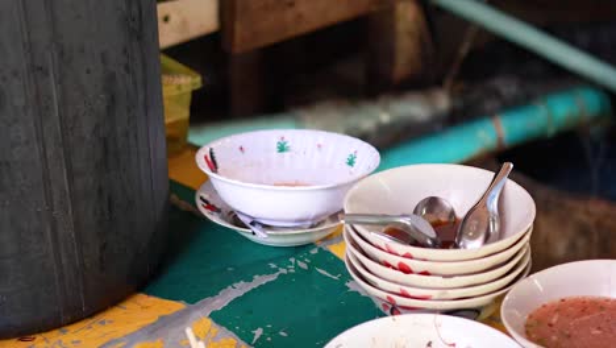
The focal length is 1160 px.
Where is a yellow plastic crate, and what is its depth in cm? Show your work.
Pixel: (177, 100)
Opposite edges: (177, 61), (177, 153)
Apparent span = 153 - 61 = 92 px
True span ≈ 9.9 cm
Distance from the camera = focal length * true span / apparent span = 1160 * 9.9 / 92 = 124.8 cm
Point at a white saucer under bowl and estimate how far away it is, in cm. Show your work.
Pixel: (275, 233)
Opposite edges: (196, 204), (328, 235)
Apparent span = sqrt((328 - 196)^2 + (235 - 204)^2) = 136 px
True span ≈ 12.5 cm
Distance from the camera = focal length * true span / apparent span = 1160 * 12.5 / 136 = 106.6 cm
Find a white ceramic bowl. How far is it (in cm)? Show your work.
Pixel: (444, 186)
Opposite edges: (346, 195), (535, 214)
Apparent span = sqrt((535 - 346)^2 + (214 - 195)^2) = 190 px
True span ≈ 16.5 cm
Distance from the camera = focal length * true span / apparent span = 1160 * 16.5 / 190 = 100.7 cm
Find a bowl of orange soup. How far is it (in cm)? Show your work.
Pixel: (286, 173)
Opposite edges: (199, 168), (378, 165)
Apparent span = sqrt((378 - 199)^2 + (168 - 165)^2) = 179 px
True span ≈ 17.3 cm
Distance from the camera = focal length * true span / apparent span = 1160 * 17.3 / 179 = 112.1 cm
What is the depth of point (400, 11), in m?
1.760
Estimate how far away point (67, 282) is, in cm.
95.7
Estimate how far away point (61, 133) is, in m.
0.914
